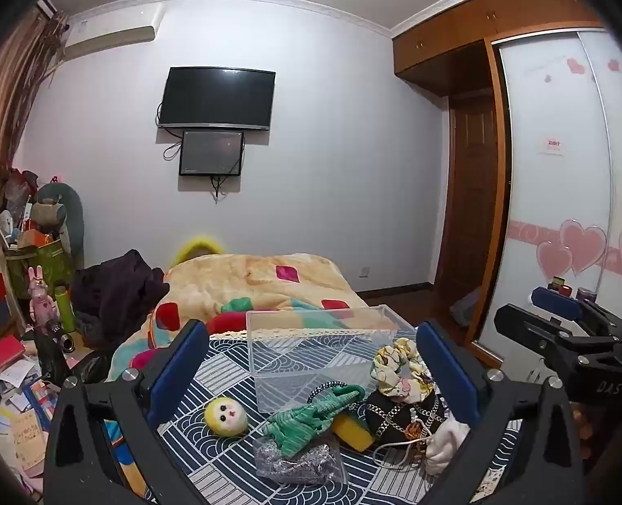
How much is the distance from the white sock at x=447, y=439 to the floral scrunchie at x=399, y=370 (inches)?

approximately 4.3 inches

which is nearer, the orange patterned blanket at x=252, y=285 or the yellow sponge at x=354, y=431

the yellow sponge

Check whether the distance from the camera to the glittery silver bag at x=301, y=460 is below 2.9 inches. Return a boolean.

false

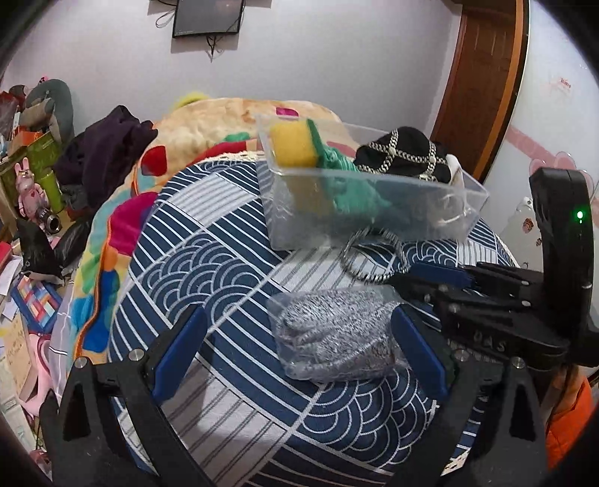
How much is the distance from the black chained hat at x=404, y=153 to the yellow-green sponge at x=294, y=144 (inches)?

approximately 5.7 inches

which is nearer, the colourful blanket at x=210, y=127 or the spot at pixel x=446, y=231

the spot at pixel x=446, y=231

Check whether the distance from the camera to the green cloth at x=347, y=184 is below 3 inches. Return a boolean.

false

